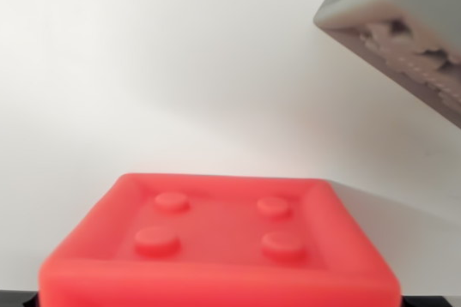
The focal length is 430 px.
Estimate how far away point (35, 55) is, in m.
0.106
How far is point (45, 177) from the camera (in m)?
0.115
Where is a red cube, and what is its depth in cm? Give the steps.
Position in the image: (194, 285)
Edge pixels: (40, 284), (397, 284)
Size in the image = 397 - 40 = 357 px
Actual size: about 5.4 cm
Depth = focal length * actual size / size in the image = 430 * 5.4 / 357 = 6.5 cm
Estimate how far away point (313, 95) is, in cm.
10.9
